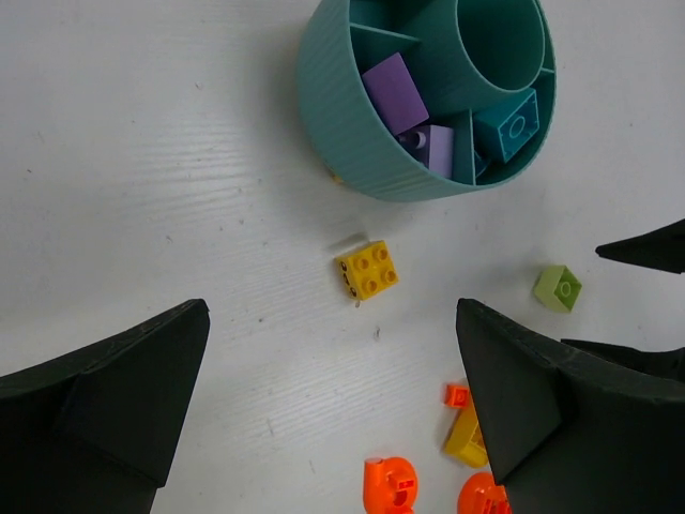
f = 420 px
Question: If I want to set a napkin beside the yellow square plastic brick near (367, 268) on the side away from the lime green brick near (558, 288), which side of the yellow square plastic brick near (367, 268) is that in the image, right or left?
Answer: left

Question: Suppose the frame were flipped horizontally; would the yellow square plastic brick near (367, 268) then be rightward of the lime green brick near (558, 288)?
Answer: yes

